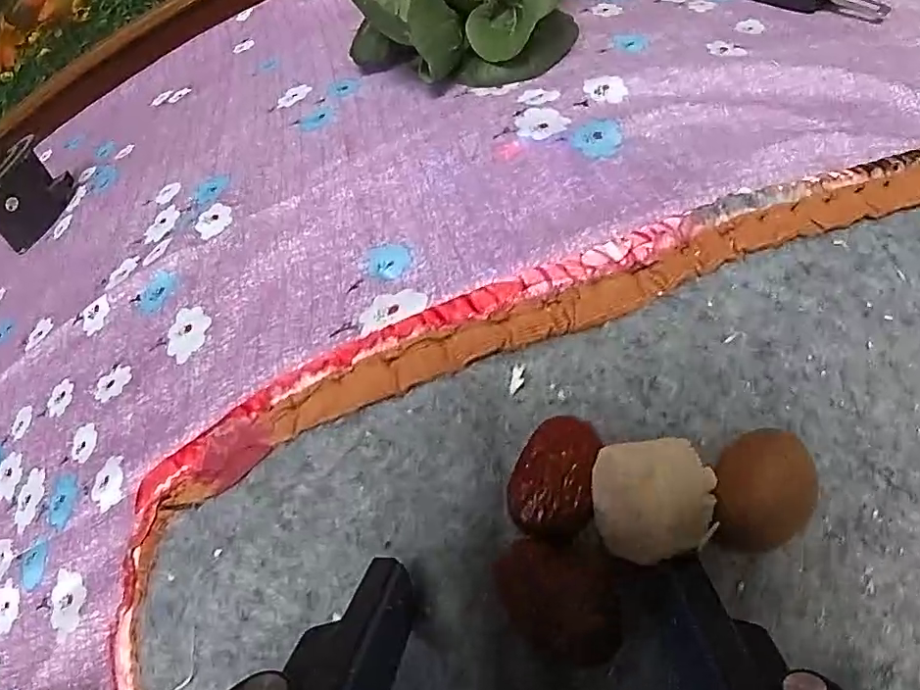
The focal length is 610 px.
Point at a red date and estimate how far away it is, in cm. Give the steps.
Location: (555, 474)
Edge pixels: (511, 470), (591, 484)
Size in the image = √((591 − 511)² + (484 − 470)²) = 81 px
Actual size ≈ 1.7 cm
Distance from the camera = focal length × actual size / size in the image = 610 × 1.7 / 81 = 12.8 cm
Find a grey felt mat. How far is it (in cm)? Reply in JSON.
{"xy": [907, 362], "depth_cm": 13.9}
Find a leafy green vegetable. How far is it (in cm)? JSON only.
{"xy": [466, 9], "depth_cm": 25.4}
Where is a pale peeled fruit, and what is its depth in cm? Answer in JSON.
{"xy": [648, 499], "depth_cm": 11.3}
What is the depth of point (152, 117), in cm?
35.9
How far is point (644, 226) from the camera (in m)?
0.174
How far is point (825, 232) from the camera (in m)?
0.163
